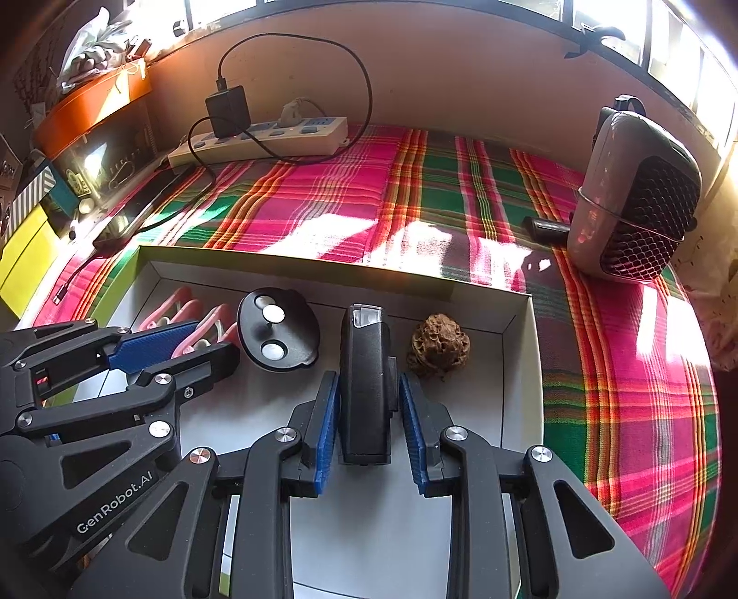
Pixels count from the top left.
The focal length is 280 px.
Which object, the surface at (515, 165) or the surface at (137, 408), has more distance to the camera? That would be the surface at (515, 165).
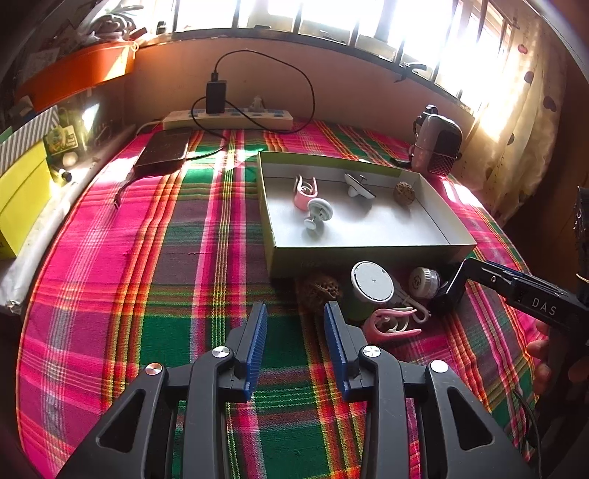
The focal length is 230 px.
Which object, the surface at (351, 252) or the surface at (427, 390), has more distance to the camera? That would be the surface at (351, 252).
